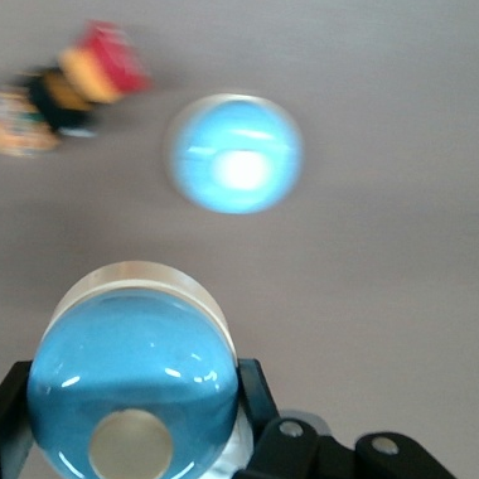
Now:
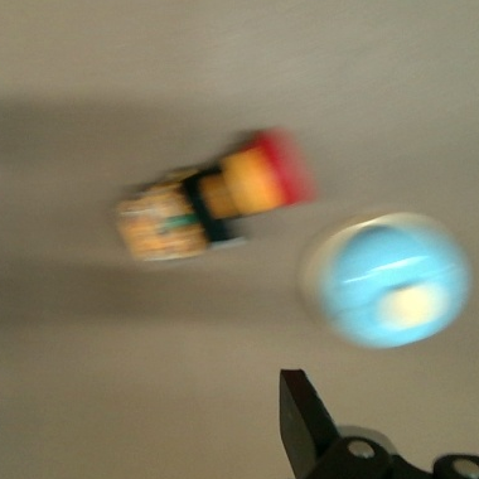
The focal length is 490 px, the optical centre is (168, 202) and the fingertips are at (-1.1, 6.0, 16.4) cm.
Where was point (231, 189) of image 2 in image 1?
[70, 79]
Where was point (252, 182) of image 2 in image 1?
[90, 70]
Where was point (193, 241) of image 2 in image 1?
[45, 135]
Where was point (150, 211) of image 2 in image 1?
[0, 108]
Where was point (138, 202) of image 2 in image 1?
out of view
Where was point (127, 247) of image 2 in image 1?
out of view
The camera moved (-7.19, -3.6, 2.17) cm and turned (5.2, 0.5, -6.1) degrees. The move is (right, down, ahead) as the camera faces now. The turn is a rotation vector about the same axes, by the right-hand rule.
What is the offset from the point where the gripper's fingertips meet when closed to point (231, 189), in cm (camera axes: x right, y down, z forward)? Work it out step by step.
In image 1: (70, 79)
Lens distortion: small
With the camera's turn undone = (70, 79) rotated by (-5.2, -0.5, 6.1) degrees = (79, 115)
Disparity in x = 79 - 231 = -152 px
Pixels from centre = 79 - 168 = -89 px
Depth = (focal length * move right - pixels from centre * move ahead) / disparity = (490 * (-7.19) - (-89) * 2.17) / (-152) = (-3523.1 - (-193.13)) / (-152) = -3329.97 / (-152) = 21.9 cm
Right of the camera = (x - centre x) * depth / focal length = (231 - 168) * 21.9 / 490 = 2.8 cm
Down from the camera = (y - centre y) * depth / focal length = (189 - 202) * 21.9 / 490 = -0.6 cm
Offset = (right, down, depth) - fingertips = (2.8, -0.6, 21.9) - (-1.1, 6.0, 16.4) = (3.9, -6.6, 5.5) cm
Between the fingers? no
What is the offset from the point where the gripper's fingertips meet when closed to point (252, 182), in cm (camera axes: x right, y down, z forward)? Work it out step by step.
In image 1: (90, 70)
Lens distortion: small
With the camera's turn undone = (90, 70) rotated by (-5.2, -0.5, 6.1) degrees = (99, 109)
Disparity in x = 99 - 252 = -153 px
Pixels from centre = 99 - 168 = -69 px
Depth = (focal length * move right - pixels from centre * move ahead) / disparity = (490 * (-7.19) - (-69) * 2.17) / (-153) = (-3523.1 - (-149.73)) / (-153) = -3373.37 / (-153) = 22.0 cm
Right of the camera = (x - centre x) * depth / focal length = (252 - 168) * 22.0 / 490 = 3.8 cm
Down from the camera = (y - centre y) * depth / focal length = (182 - 202) * 22.0 / 490 = -0.9 cm
Offset = (right, down, depth) - fingertips = (3.8, -0.9, 22.0) - (-1.1, 6.0, 16.4) = (4.9, -6.9, 5.6) cm
Between the fingers? no
